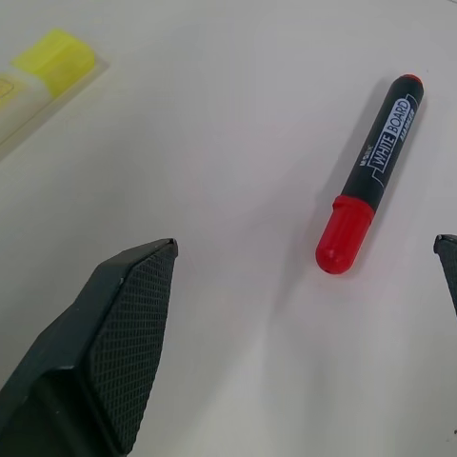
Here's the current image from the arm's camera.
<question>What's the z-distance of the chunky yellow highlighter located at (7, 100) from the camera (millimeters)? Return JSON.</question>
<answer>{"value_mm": 194}</answer>
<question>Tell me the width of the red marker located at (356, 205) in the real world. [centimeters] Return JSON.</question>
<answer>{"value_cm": 2}</answer>
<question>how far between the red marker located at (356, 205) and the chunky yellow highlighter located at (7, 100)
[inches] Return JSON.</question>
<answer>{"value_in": 7}</answer>
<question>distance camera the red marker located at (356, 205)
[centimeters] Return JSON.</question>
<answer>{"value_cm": 17}</answer>
